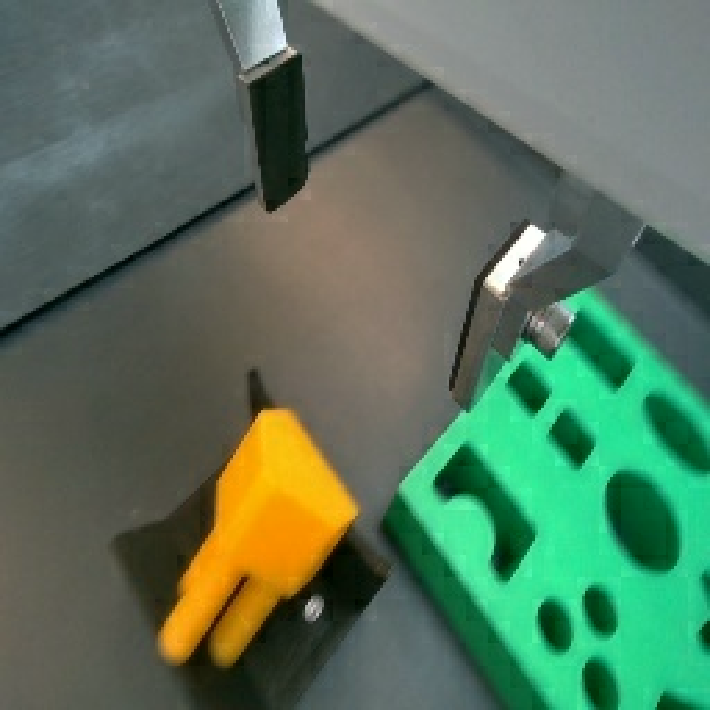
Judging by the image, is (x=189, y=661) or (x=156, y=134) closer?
(x=189, y=661)

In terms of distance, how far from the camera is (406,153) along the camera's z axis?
0.491 metres

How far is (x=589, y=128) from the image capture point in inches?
2.50

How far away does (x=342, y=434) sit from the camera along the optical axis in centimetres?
33.6

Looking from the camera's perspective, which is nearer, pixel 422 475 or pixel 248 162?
pixel 422 475

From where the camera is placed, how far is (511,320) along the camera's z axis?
0.361ft

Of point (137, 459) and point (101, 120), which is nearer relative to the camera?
point (137, 459)

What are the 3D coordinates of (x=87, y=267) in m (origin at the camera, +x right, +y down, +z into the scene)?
(-0.211, -0.054, 0.349)

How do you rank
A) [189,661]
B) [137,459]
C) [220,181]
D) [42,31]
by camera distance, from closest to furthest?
[189,661]
[137,459]
[42,31]
[220,181]

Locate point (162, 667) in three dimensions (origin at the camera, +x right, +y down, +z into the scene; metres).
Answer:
(-0.110, 0.140, 0.256)

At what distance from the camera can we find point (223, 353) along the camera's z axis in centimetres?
35.0

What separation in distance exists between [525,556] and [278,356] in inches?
8.31

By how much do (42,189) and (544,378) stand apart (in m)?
0.398

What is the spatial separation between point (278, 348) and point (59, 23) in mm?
251

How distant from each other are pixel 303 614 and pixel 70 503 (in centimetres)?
16.5

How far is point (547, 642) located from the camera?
0.886 feet

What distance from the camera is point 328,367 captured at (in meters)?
0.359

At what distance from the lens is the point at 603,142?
0.207 ft

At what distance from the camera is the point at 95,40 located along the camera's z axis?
34.4 centimetres

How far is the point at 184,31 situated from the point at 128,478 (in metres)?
0.292

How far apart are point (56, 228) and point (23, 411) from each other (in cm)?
10.9

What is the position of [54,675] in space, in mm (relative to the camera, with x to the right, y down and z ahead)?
(-168, 138, 247)

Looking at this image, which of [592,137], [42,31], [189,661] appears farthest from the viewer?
[42,31]
